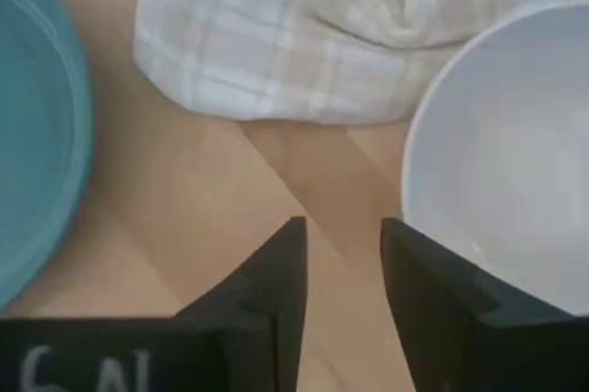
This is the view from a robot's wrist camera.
[request] How far to the left or right of where the gripper is pointing is the white bowl at x=560, y=153? Reply in plain English.
[reply] Lining my fingers up with the white bowl at x=560, y=153 takes a sideways move of 136 millimeters right.
[request] Where along the depth axis is the white bowl at x=560, y=153, counting from the camera? Reply in plain English.
[reply] In camera coordinates, the white bowl at x=560, y=153 has a depth of 223 millimeters.
